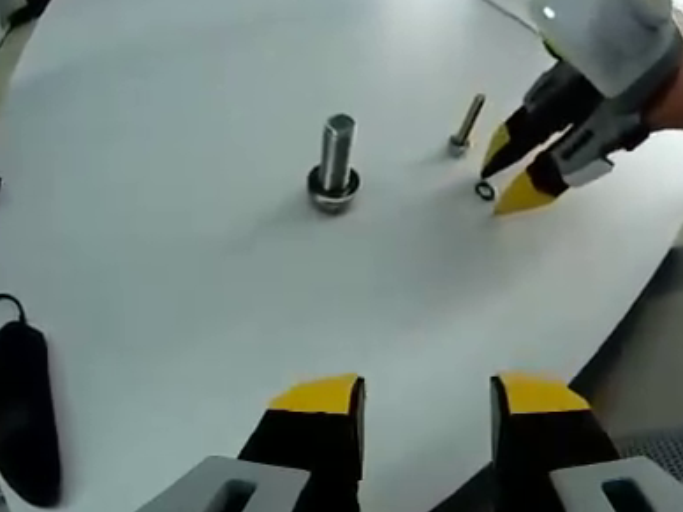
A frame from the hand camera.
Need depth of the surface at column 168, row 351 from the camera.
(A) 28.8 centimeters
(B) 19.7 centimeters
B

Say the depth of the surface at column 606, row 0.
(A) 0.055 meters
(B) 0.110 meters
B

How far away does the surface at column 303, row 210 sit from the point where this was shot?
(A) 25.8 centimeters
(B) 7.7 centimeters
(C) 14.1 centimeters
A

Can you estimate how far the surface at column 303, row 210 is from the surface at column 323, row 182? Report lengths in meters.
0.026 meters

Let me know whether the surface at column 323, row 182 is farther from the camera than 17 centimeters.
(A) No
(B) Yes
B

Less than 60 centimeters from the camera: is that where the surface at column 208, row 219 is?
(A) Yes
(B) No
A

